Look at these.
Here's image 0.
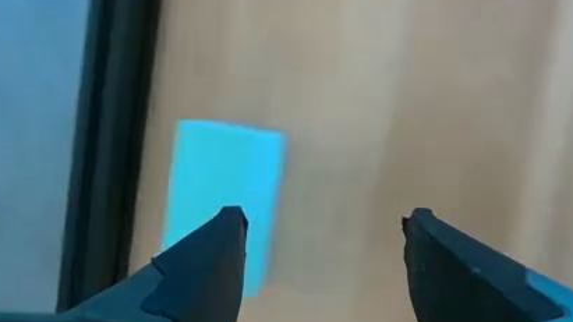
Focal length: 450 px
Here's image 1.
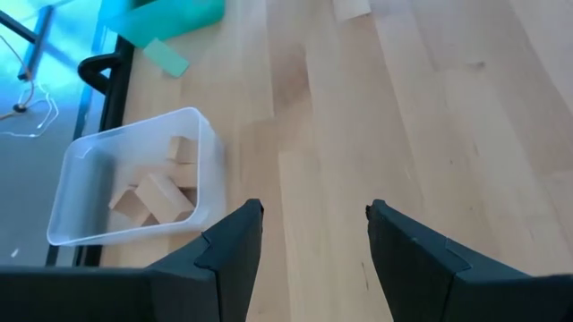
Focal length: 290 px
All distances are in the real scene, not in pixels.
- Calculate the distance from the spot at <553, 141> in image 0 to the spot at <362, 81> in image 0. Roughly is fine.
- About 7 cm.
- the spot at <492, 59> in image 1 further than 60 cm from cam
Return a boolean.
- False
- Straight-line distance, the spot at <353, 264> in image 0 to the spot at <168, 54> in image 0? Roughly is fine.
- About 12 cm.
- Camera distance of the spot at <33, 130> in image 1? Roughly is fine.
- About 205 cm.
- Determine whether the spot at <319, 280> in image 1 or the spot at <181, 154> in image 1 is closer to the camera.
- The spot at <319, 280> in image 1.
